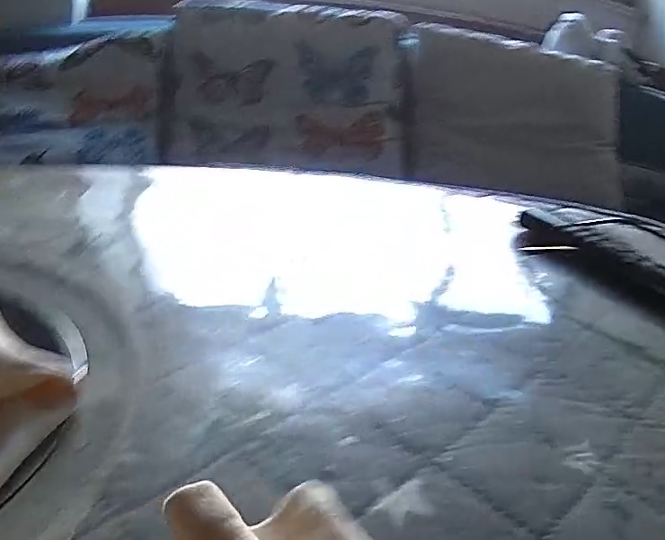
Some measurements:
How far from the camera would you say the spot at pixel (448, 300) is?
Estimated at 393 millimetres.
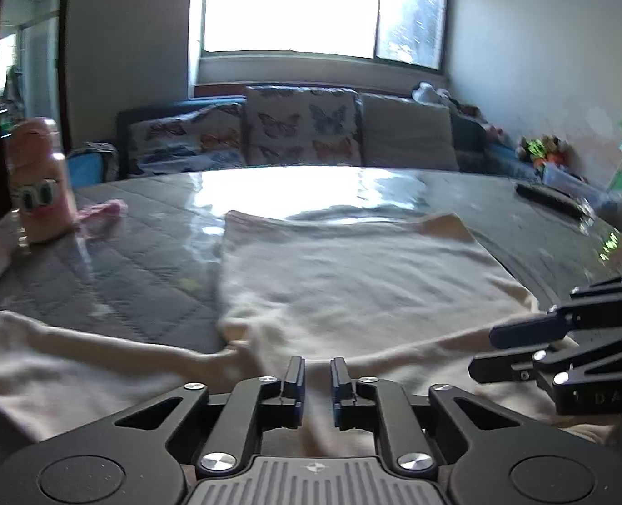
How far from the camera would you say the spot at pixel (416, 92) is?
Estimated at 2082 millimetres.
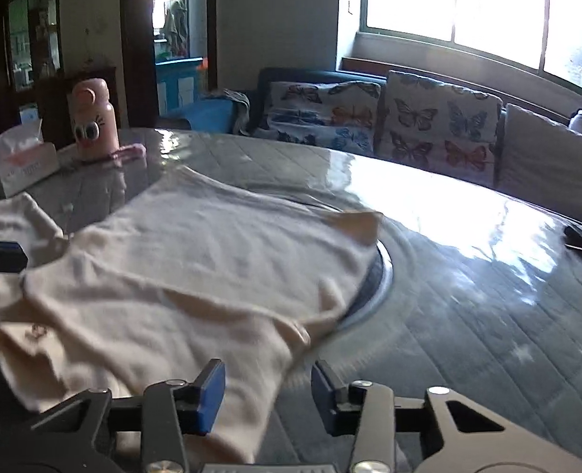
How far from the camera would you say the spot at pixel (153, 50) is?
Estimated at 2461 millimetres.
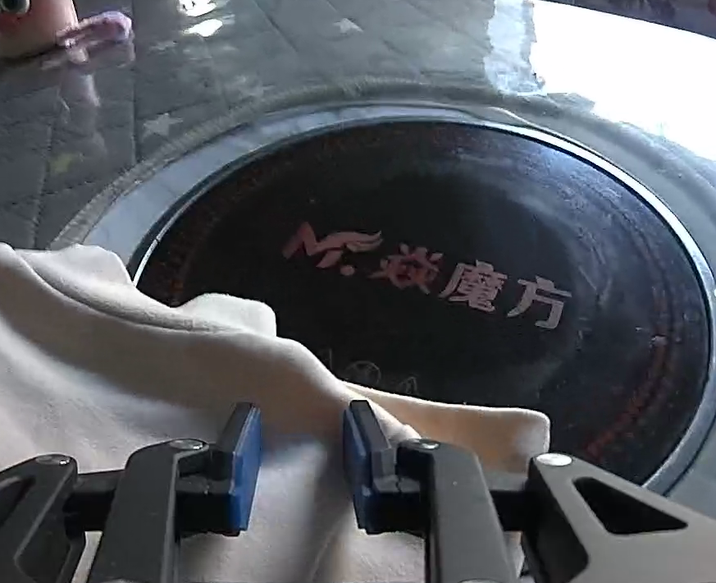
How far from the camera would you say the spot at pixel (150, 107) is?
Estimated at 350 millimetres.
